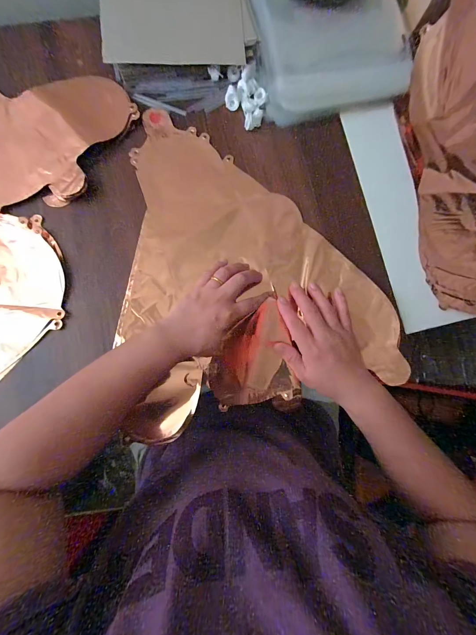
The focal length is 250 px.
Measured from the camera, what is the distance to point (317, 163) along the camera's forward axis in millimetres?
371

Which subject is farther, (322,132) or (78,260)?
(322,132)

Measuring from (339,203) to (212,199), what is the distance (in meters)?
0.18

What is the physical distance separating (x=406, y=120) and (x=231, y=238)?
1.074ft

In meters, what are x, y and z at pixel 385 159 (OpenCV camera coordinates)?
(0.226, -0.242, 0.377)

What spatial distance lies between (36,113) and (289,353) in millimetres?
482

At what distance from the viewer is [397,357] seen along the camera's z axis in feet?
1.10

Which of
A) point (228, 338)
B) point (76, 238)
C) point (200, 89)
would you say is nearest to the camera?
point (228, 338)

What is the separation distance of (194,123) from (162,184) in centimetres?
10.7

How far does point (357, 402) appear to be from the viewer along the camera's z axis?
12.31 inches

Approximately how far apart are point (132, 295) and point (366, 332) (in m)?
0.32

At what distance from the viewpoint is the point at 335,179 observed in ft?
1.20

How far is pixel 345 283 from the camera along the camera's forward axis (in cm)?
34.9

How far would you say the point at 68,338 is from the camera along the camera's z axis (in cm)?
31.8

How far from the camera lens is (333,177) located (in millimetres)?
365

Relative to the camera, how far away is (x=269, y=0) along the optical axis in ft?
1.16

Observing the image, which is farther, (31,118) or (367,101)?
(367,101)

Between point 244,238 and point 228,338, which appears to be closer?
point 228,338

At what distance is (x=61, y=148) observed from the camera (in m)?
0.34

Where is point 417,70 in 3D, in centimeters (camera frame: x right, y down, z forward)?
(26.1, -35.9, 35.7)

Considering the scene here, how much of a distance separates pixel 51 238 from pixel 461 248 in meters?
0.58

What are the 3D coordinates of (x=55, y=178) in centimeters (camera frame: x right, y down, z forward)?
(-24.2, -18.5, 32.9)

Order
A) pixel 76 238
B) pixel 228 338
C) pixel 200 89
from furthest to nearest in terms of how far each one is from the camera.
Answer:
pixel 200 89 > pixel 76 238 > pixel 228 338
